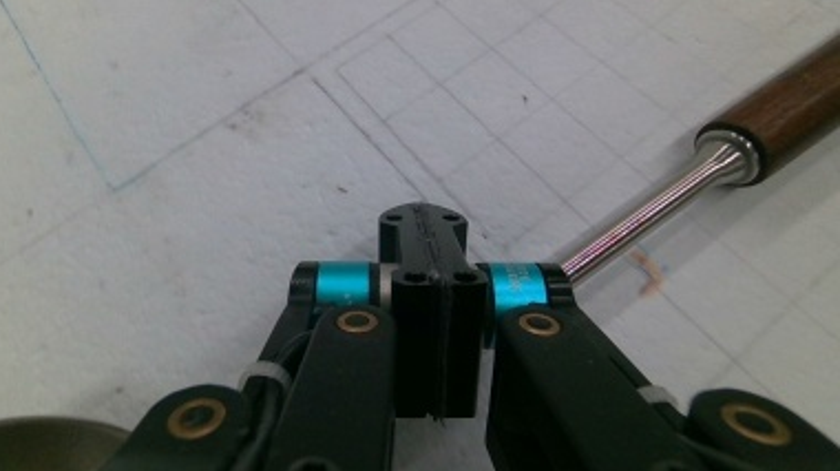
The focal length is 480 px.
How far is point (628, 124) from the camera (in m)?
0.125
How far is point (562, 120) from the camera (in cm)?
12.8
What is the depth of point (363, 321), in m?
0.071
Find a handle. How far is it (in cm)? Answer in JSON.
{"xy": [785, 116], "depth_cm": 10.9}
